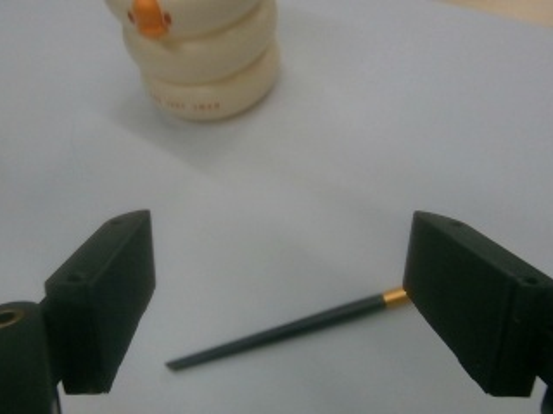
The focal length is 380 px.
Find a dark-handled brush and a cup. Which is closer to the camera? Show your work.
Dark-handled brush: pixel (286, 333), depth ≈ 17.7 cm
Cup: pixel (203, 57), depth ≈ 21.7 cm
Compare the depths: 17.7 < 21.7
Answer: dark-handled brush
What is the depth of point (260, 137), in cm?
25.4
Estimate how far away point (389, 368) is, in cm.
16.6
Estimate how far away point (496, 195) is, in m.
0.205
